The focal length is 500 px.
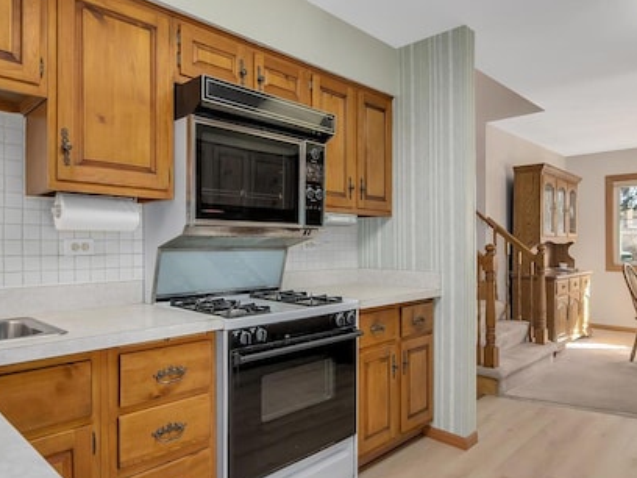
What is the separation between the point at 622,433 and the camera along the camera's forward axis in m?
3.30

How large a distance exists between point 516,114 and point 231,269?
372 cm

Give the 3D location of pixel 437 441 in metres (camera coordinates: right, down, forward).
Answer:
(0.73, 1.23, 3.13)

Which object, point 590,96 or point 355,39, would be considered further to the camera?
point 590,96

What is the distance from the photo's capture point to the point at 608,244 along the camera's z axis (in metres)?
7.20

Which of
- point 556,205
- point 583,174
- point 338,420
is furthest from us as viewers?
point 583,174

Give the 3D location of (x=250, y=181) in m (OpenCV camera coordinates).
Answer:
(-0.31, -0.26, 2.30)

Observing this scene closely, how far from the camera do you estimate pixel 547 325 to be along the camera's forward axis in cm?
561

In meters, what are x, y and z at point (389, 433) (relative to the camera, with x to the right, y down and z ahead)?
(0.39, 1.07, 2.81)

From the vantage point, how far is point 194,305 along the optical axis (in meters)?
2.25

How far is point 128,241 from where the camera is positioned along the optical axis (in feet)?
7.48

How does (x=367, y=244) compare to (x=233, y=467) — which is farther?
(x=367, y=244)

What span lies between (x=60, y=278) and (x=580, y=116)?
16.6 ft

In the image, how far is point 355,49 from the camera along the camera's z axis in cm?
297

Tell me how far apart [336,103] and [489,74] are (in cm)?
160

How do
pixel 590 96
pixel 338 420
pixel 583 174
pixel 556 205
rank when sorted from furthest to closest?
pixel 583 174, pixel 556 205, pixel 590 96, pixel 338 420

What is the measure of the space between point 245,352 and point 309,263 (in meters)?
1.28

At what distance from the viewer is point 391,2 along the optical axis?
2.69 metres

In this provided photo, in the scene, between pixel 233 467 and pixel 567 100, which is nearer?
pixel 233 467

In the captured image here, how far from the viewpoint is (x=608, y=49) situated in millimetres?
3370

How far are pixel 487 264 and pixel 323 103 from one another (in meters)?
2.22

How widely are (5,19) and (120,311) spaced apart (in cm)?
114

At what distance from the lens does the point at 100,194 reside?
198 cm
